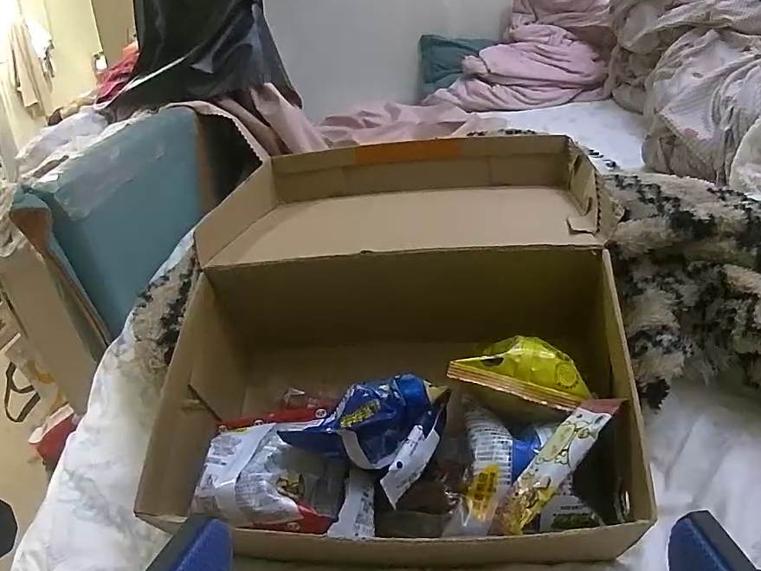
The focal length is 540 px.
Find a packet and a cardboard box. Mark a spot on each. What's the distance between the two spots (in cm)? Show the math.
Packet: at (521, 378), depth ≈ 31.6 cm
Cardboard box: at (401, 256), depth ≈ 33.8 cm
Gap across the image ≈ 10.7 cm
Depth gap = 33.8 − 31.6 = 2.2 cm
Total distance = √(gap across the image² + depth gap²) = √(10.7² + 2.2²) = 10.9 cm
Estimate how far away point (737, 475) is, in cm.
32.0
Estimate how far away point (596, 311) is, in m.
0.348
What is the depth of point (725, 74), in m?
0.703
